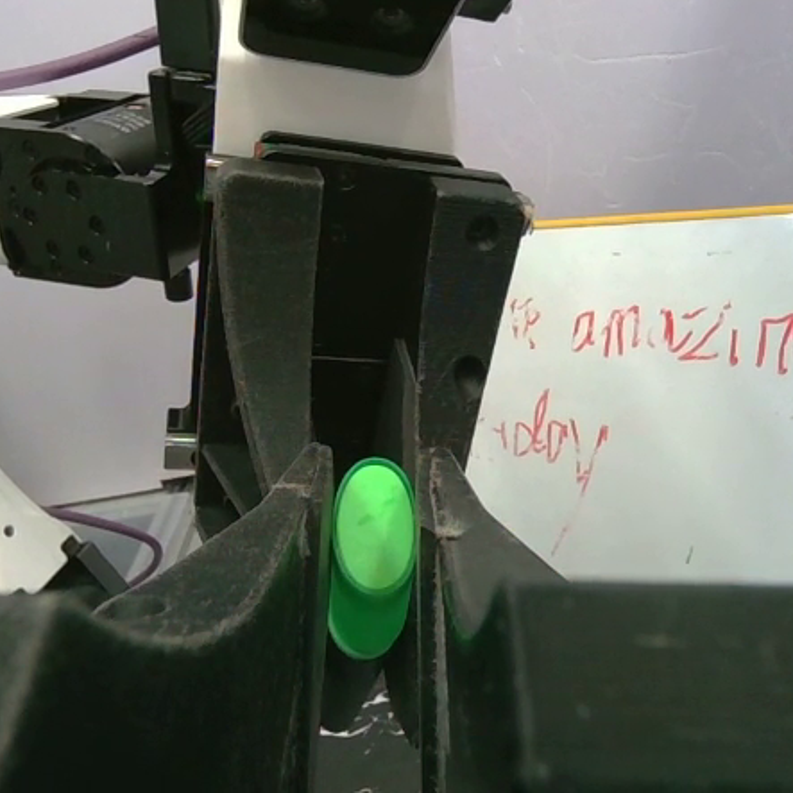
Is it false that the whiteboard at [681, 460] sits right of the photo's centre? no
Suppose a sheet of paper hides the photo's right half. Would most of the whiteboard at [681, 460] be hidden? yes
